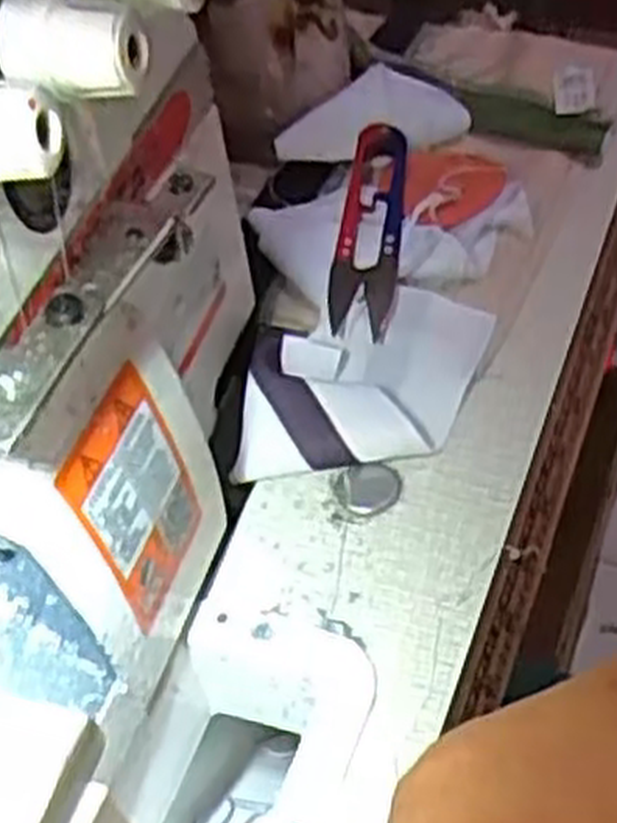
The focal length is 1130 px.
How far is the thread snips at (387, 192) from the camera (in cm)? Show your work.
Opposite edges: (368, 126), (339, 334)
True size ≈ 8.3 cm
Size in the image = √((368 − 339)² + (334 − 126)²) = 210 px
Depth = focal length × true size ÷ size in the image = 1130 × 8.3 ÷ 210 = 44.7 cm
